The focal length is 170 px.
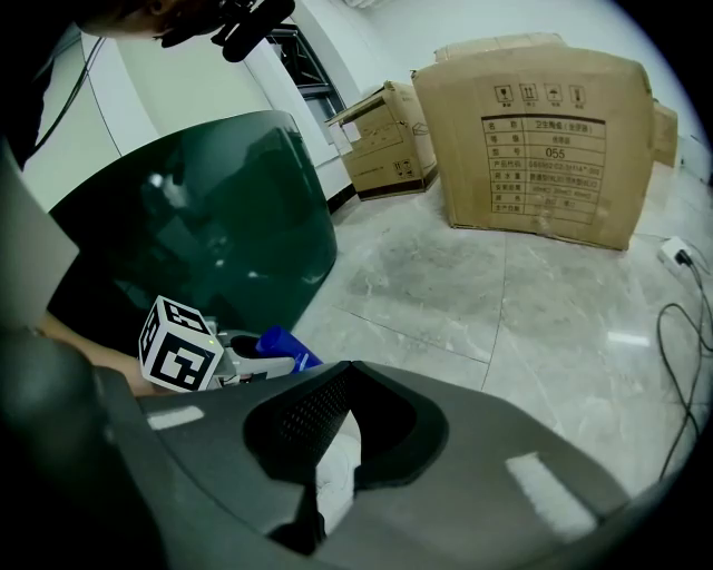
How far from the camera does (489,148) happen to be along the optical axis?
0.25m

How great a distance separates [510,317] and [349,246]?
0.57 metres

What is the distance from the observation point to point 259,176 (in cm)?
31.5

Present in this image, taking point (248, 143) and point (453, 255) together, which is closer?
point (248, 143)

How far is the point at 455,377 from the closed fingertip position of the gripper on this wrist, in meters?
0.23

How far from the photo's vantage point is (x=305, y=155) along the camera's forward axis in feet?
1.39

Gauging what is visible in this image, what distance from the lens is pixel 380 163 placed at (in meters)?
0.76

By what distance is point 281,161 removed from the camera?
1.154ft

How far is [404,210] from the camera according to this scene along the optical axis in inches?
27.18

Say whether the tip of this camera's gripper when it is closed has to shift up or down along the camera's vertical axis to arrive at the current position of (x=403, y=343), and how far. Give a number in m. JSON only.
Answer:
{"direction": "down", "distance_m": 0.068}

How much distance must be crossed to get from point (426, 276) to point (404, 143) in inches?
25.58

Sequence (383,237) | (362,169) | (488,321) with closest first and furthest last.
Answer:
1. (488,321)
2. (383,237)
3. (362,169)

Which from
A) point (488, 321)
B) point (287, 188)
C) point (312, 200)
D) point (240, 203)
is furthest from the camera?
point (312, 200)

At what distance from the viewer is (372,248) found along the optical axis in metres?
0.59

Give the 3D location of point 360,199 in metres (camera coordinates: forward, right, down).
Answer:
(1.038, 0.035, -0.536)

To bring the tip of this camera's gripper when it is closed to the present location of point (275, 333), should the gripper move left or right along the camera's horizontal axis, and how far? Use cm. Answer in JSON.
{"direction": "left", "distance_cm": 11.1}

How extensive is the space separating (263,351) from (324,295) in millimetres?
308

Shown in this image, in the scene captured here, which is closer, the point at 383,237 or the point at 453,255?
the point at 453,255

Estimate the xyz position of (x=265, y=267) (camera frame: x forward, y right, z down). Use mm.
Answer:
(381, -216, -34)

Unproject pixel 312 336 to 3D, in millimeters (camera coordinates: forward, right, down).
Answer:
(422, -111, 144)

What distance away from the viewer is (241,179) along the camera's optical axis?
28.4 cm

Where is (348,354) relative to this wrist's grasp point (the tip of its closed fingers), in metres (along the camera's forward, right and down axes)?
(0.240, -0.008, 0.104)

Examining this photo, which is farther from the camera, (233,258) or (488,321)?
(233,258)

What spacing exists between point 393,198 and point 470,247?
0.58 m

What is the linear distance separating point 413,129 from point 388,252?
0.60 metres

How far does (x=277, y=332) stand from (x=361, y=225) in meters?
0.65

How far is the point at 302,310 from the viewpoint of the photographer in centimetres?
49.8
